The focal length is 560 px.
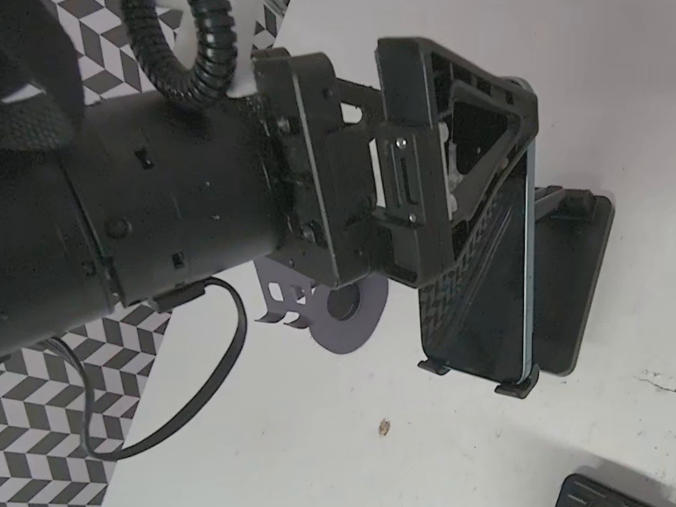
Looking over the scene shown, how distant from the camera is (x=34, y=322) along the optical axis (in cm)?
15.8

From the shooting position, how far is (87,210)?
0.516 ft

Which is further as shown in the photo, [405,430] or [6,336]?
[405,430]

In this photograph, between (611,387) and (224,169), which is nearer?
(224,169)

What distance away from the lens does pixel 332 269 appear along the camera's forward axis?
17.5cm

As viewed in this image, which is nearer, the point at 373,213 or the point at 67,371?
the point at 373,213

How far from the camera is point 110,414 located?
621 millimetres

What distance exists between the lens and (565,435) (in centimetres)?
31.0

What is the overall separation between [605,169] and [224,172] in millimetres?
280

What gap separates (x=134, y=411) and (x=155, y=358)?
5.7cm

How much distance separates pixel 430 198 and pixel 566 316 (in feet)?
0.67

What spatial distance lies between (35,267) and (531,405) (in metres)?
0.28

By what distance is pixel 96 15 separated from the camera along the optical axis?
0.58m

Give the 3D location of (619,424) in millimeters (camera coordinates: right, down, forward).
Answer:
(165, 93, 293)

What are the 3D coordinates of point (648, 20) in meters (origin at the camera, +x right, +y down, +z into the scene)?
(0.217, -0.152, 0.372)

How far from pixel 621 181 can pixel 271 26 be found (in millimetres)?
471

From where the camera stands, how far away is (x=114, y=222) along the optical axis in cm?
16.1

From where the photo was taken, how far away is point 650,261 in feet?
1.03

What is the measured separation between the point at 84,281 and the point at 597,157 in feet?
1.06

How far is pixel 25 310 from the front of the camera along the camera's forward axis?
0.15 m

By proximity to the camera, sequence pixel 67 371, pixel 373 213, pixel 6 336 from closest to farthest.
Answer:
pixel 6 336 → pixel 373 213 → pixel 67 371

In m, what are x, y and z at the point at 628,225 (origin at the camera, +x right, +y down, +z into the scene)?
(0.186, -0.017, 0.330)

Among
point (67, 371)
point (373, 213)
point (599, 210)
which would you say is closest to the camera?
point (373, 213)
